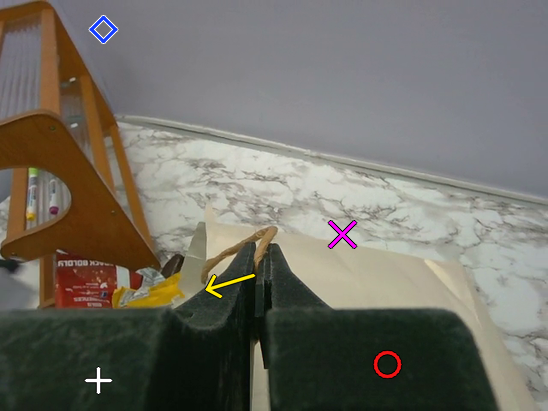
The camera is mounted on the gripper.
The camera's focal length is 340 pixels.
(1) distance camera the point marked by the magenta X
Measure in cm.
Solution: That's 56.2 centimeters.
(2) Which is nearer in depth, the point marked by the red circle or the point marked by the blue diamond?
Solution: Should be the point marked by the red circle.
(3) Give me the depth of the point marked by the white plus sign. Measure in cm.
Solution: Estimated at 3.0 centimeters.
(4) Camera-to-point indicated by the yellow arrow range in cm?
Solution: I'd say 9.2 centimeters.
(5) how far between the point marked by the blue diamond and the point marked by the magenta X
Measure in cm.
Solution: 68.8 centimeters or so.
